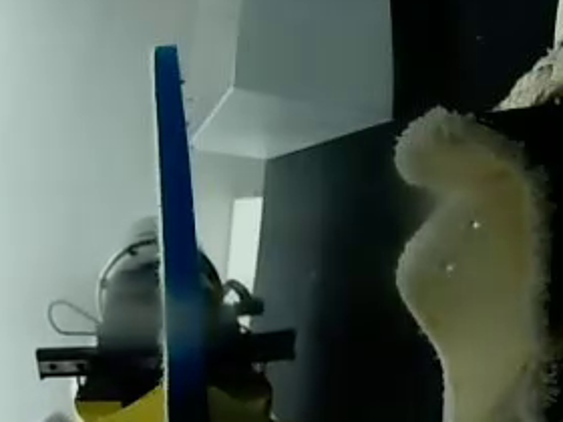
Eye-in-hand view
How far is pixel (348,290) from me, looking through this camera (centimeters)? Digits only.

40.4

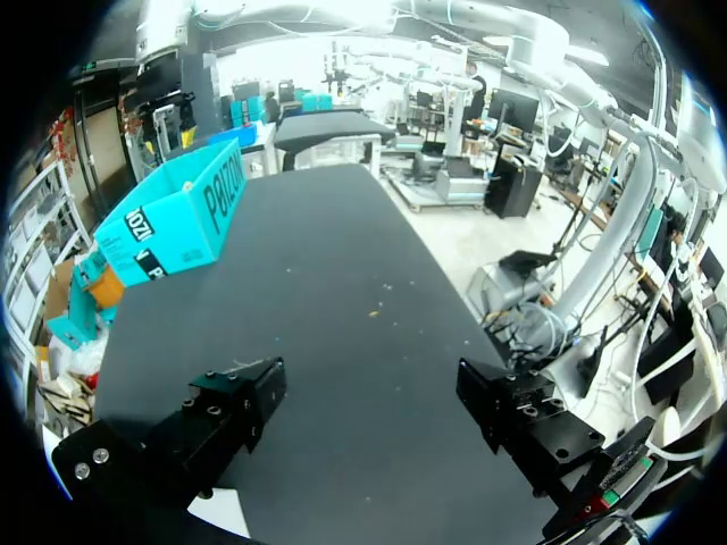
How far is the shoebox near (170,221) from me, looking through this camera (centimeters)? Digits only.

30.1

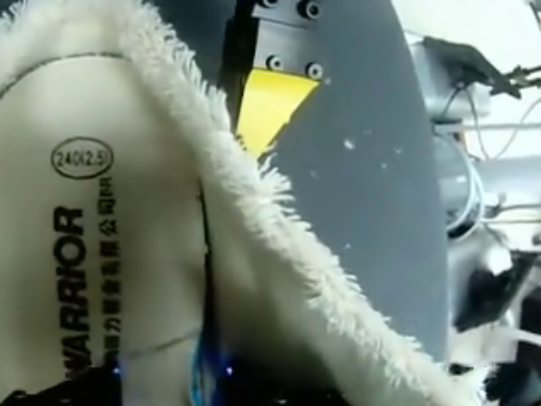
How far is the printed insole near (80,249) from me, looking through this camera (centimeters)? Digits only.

8.8

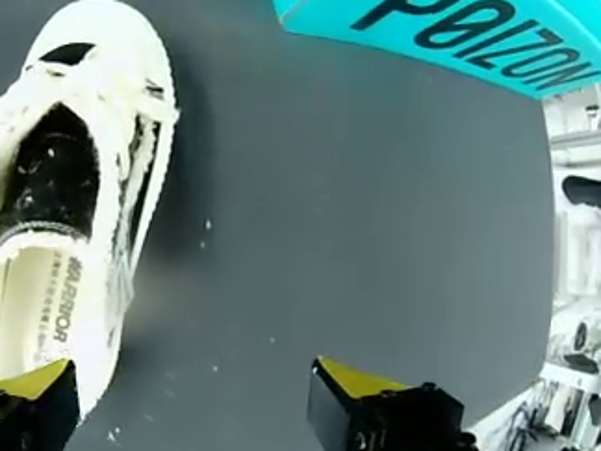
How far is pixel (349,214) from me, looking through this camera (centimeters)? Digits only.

30.5

